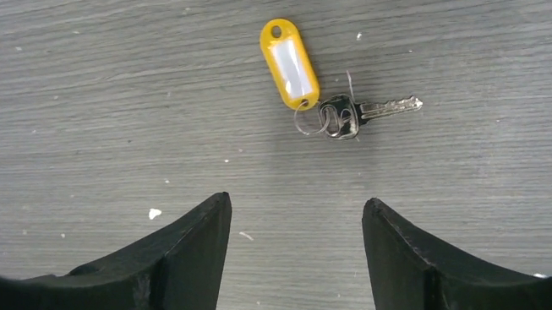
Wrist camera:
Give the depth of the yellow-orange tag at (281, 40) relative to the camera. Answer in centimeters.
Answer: 18.8
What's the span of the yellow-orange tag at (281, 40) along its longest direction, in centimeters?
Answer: 4.9
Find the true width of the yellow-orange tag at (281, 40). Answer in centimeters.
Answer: 2.1
